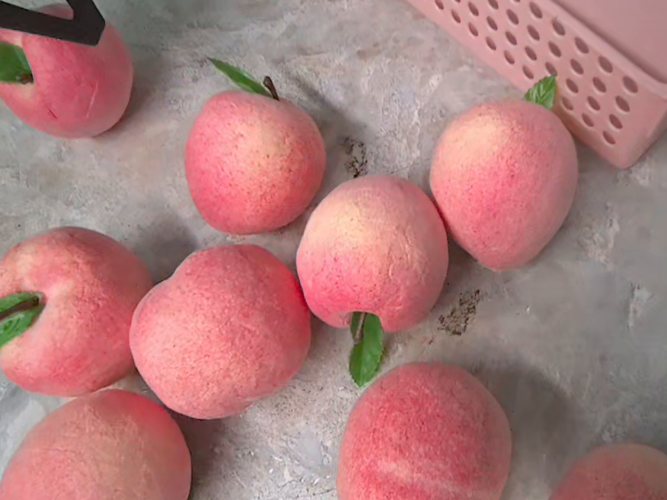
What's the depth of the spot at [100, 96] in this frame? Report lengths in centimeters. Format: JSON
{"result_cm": 33.9}

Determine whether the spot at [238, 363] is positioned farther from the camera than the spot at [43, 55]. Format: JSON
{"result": false}

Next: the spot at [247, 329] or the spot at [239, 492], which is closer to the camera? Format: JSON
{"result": "spot at [247, 329]"}

